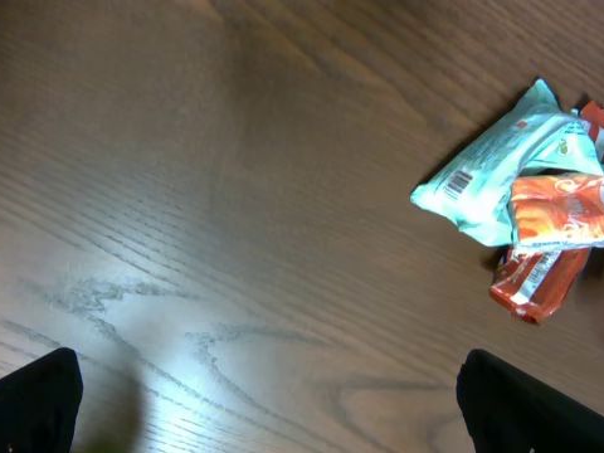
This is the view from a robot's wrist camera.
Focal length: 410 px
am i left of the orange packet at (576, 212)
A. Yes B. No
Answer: A
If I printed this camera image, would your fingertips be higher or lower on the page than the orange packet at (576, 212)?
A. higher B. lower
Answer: B
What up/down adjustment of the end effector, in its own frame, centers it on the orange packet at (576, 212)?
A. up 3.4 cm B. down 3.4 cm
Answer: B
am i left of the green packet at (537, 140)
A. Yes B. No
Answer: A
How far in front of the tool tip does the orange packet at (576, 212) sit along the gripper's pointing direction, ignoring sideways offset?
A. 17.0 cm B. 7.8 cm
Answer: A
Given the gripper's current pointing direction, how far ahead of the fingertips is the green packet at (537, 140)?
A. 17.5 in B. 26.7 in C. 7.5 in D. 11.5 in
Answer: C
